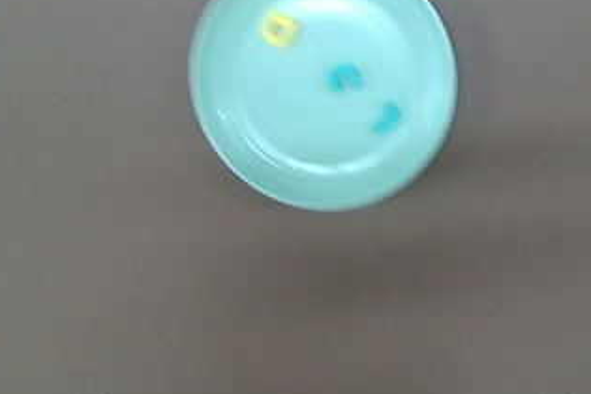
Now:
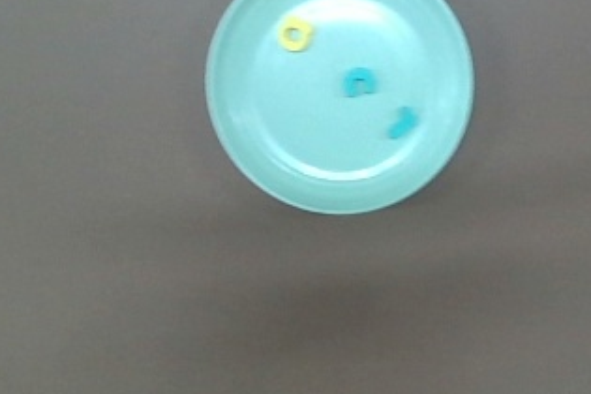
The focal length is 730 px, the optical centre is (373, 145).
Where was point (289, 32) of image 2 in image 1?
[274, 28]
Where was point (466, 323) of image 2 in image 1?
[452, 316]
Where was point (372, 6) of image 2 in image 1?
[356, 1]
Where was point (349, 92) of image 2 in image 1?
[334, 88]
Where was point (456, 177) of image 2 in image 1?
[442, 172]
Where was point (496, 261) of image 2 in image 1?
[482, 256]
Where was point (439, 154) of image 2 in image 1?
[424, 151]
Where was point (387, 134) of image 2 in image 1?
[372, 129]
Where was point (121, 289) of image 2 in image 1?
[114, 278]
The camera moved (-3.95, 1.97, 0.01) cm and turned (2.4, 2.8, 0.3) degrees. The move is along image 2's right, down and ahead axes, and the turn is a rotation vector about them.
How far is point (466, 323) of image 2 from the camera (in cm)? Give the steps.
Same point in image 1: (452, 316)
Lens distortion: small
With the camera's turn undone = (452, 316) rotated by (-2.4, -2.8, -0.3) degrees = (418, 347)
Parallax in x = 418 - 466 = -48 px
Pixels from centre = 418 - 373 = 45 px
Depth = (focal length * move right - pixels from centre * move ahead) / parallax = (730 * (-3.95) - 45 * 0.01) / (-48) = (-2883.5 - 0.45) / (-48) = -2883.95 / (-48) = 60.1 cm
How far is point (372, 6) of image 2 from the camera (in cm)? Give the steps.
Same point in image 1: (356, 1)
Lens distortion: small
With the camera's turn undone = (356, 1) rotated by (-2.4, -2.8, -0.3) degrees = (320, 32)
Parallax in x = 320 - 372 = -52 px
Pixels from centre = 320 - 373 = -53 px
Depth = (focal length * move right - pixels from centre * move ahead) / parallax = (730 * (-3.95) - (-53) * 0.01) / (-52) = (-2883.5 - (-0.53)) / (-52) = -2882.97 / (-52) = 55.4 cm
